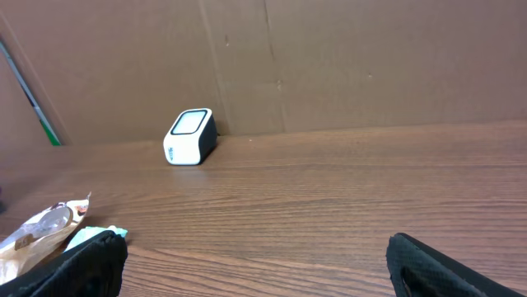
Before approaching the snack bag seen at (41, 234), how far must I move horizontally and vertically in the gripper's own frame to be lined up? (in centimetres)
31.1 cm left / 19.6 cm down

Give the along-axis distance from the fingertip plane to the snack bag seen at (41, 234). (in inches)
about 8.4 in

